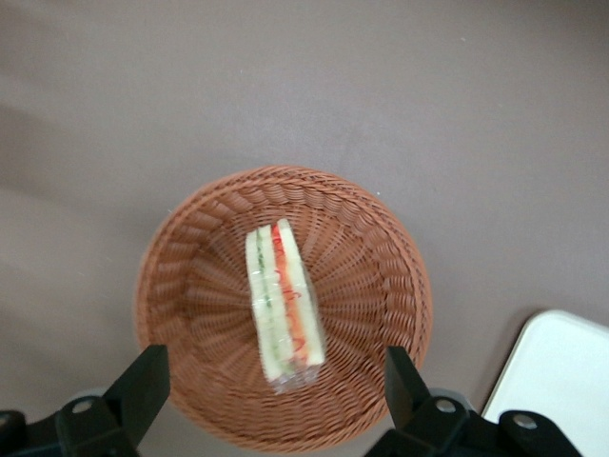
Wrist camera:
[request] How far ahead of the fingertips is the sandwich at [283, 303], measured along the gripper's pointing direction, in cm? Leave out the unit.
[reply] 15.2
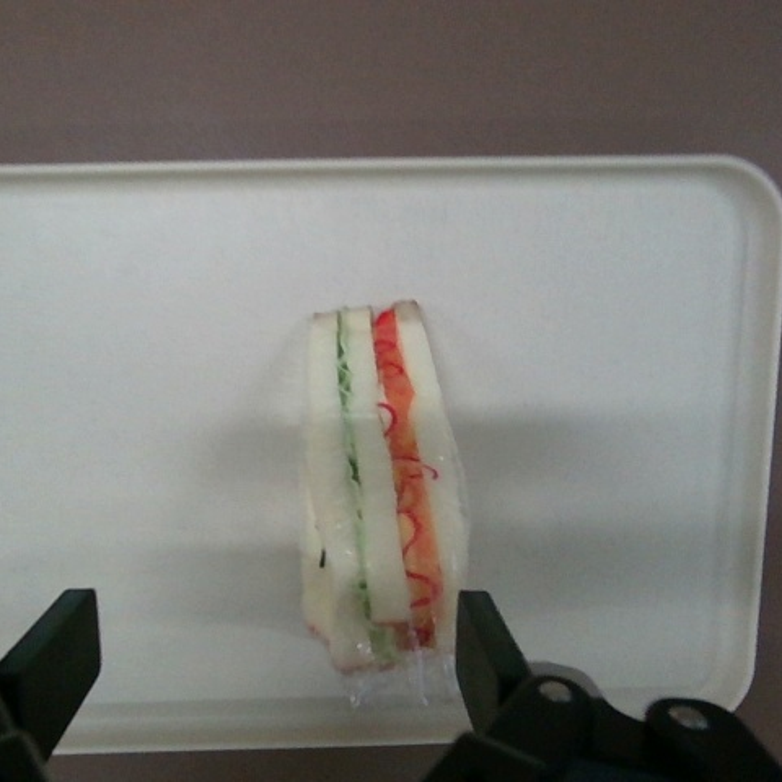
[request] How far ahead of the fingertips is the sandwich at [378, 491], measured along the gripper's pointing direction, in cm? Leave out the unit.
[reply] 4.5
